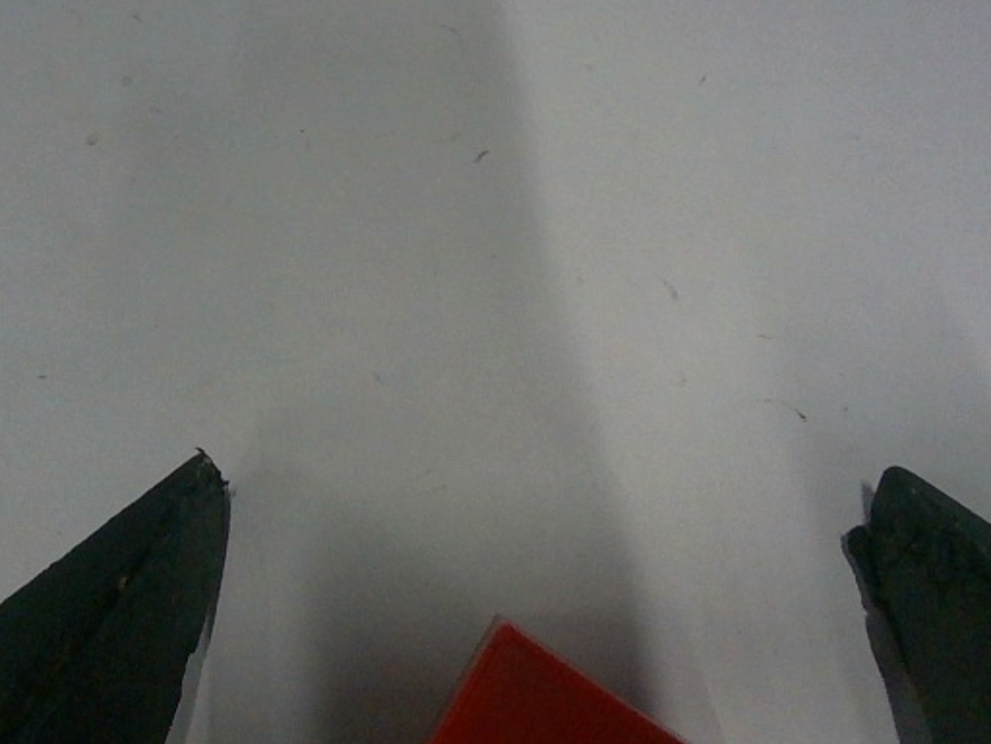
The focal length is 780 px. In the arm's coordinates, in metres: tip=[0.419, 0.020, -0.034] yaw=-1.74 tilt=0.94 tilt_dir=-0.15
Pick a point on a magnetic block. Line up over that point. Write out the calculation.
Magnetic block: pixel (554, 706)
Spot straight below the gripper: (543, 494)
Offset right in the picture ~ 0.000 m
Offset up in the picture ~ -0.024 m
Picture right, in the arm's axes = (cos(yaw), sin(yaw)) = (cos(-1.74), sin(-1.74)) = (-0.168, -0.986)
Picture up, in the arm's axes = (-sin(yaw), cos(yaw)) = (0.986, -0.168)
Move = offset right * picture right + offset up * picture up = 0.000 * (-0.168, -0.986) + (-0.024) * (0.986, -0.168) = (-0.024, 0.004) m
Target = tip + move = (0.419, 0.020) + (-0.024, 0.004) = (0.395, 0.024) m
Length of the move = sqrt((-0.024)**2 + 0.004**2) = 0.024 m
Already lined up (within 0.02 m)? 0.024 >= 0.02, so no
